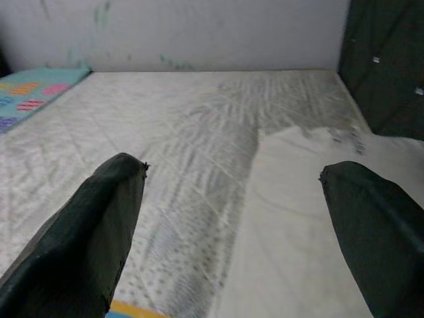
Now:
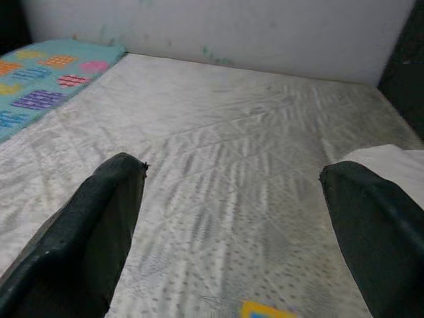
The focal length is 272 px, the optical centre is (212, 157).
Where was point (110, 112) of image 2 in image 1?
[54, 129]
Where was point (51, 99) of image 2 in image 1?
[5, 124]
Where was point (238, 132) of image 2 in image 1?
[172, 133]
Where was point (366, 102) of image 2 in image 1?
[319, 86]
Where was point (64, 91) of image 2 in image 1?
[20, 116]
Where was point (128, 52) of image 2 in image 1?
[94, 71]
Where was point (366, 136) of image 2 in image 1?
[306, 122]
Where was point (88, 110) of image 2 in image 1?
[35, 130]
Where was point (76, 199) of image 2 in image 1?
on the gripper
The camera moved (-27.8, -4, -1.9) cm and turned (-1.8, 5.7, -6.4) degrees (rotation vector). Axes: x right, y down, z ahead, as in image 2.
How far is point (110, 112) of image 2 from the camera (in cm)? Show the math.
Match in image 1: (54, 129)
Lens distortion: small
With the camera's turn undone = (54, 129) rotated by (1.8, -5.7, 6.4) degrees = (20, 98)
Disparity in x = 20 - 110 = -90 px
Pixels from centre = 20 - 212 = -192 px
Depth = (focal length * move right - pixels from centre * move ahead) / disparity = (272 * (-27.8) - (-192) * (-1.9)) / (-90) = (-7561.6 - 364.8) / (-90) = -7926.4 / (-90) = 88.1 cm
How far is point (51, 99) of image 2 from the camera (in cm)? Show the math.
Match in image 1: (5, 124)
Lens distortion: small
With the camera's turn undone = (5, 124) rotated by (1.8, -5.7, 6.4) degrees = (-37, 85)
Disparity in x = -37 - 51 = -88 px
Pixels from centre = -37 - 212 = -249 px
Depth = (focal length * move right - pixels from centre * move ahead) / disparity = (272 * (-27.8) - (-249) * (-1.9)) / (-88) = (-7561.6 - 473.1) / (-88) = -8034.7 / (-88) = 91.3 cm
